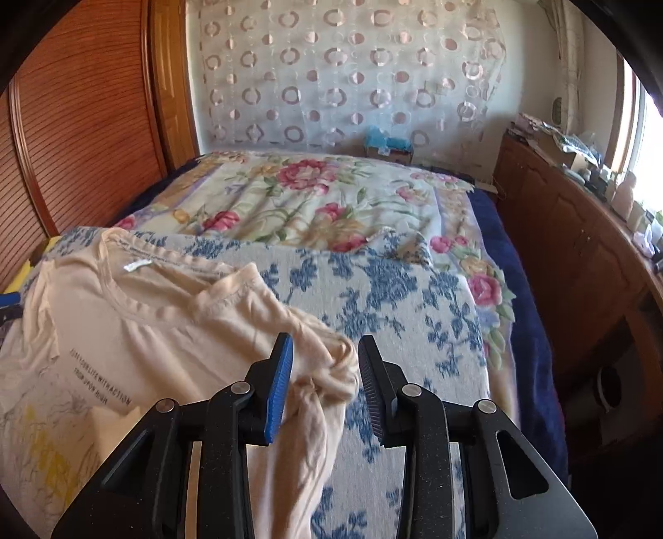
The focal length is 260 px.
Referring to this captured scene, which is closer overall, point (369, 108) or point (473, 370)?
point (473, 370)

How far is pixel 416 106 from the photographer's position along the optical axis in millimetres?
1421

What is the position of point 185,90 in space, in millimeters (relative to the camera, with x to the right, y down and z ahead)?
(-1151, -1530, 1471)

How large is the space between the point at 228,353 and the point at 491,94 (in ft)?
6.75

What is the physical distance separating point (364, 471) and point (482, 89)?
6.686 ft

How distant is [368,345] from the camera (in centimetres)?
10.8

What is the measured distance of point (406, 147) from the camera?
1.53 meters

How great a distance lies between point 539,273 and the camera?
101.2cm

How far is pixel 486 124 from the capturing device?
132.3cm

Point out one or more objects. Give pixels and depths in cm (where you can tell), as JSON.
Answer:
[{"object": "pink-flowered quilt", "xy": [311, 195], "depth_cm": 88.1}, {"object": "wooden cabinet", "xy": [580, 249]}]

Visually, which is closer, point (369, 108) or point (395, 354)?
point (395, 354)

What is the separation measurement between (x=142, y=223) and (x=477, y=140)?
80.60 inches

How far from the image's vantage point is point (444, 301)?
20.8cm

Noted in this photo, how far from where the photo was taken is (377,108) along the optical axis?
1513 millimetres

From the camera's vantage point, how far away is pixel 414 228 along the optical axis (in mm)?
767

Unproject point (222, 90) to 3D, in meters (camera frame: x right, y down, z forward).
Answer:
(-0.808, -1.480, 1.533)

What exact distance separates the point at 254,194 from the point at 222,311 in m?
0.81

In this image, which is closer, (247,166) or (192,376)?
(192,376)
